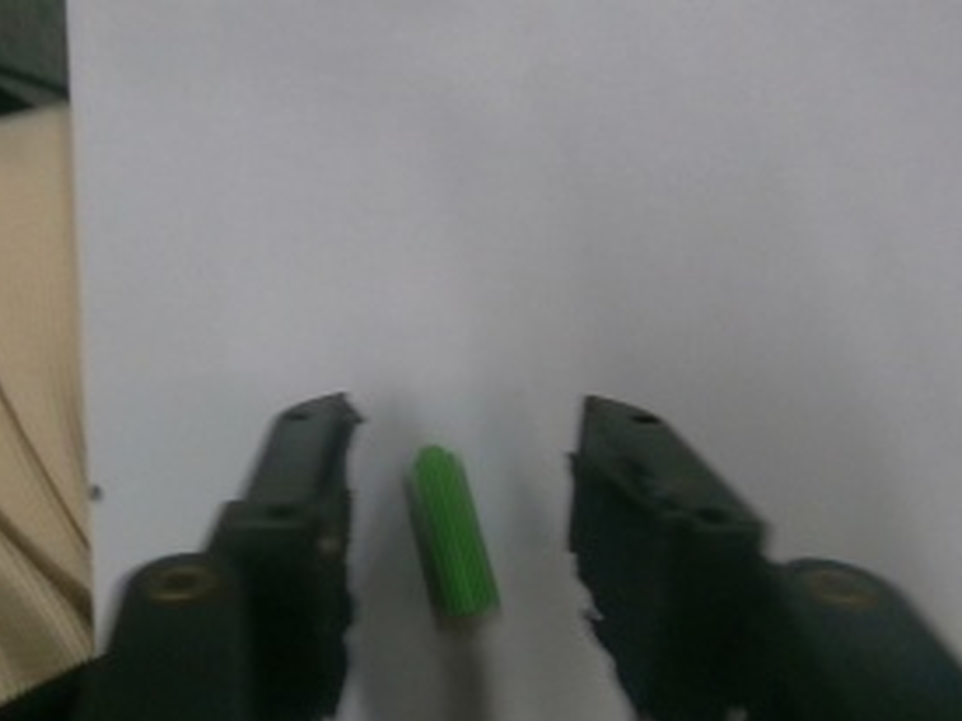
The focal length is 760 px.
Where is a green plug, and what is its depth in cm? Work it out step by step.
Position in the image: (453, 526)
Edges: (426, 445), (469, 619)
Span in the image = √((469 - 426)² + (619 - 445)²) = 179 px
Actual span ≈ 2.7 cm
Distance from the camera = focal length × actual span / span in the image = 760 × 2.7 / 179 = 11.5 cm
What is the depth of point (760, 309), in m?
0.13
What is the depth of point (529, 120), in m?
0.14
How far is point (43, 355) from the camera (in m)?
0.20
